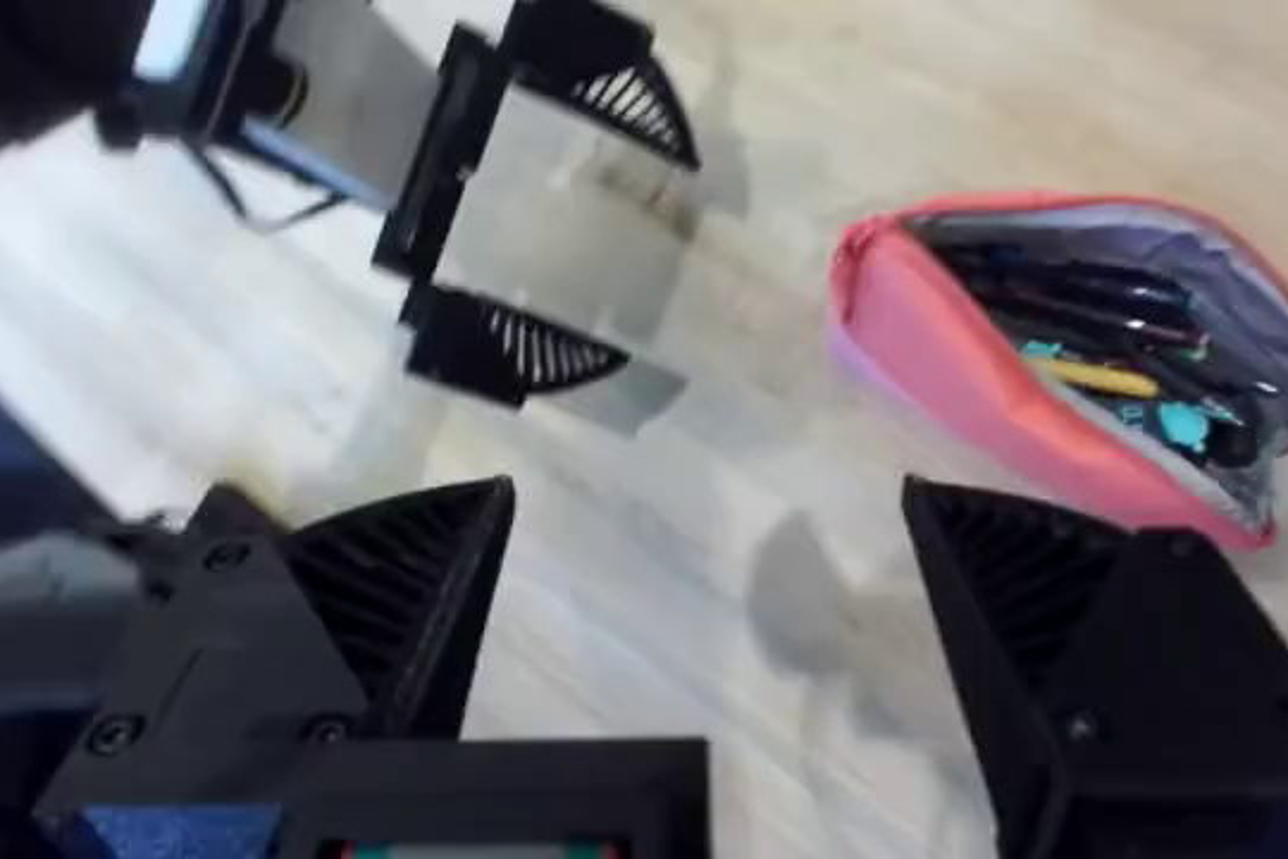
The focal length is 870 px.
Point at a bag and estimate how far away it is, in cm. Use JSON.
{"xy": [1079, 323], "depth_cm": 41.6}
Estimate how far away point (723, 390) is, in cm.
49.4
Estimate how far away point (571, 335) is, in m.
0.403
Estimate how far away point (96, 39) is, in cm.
24.6
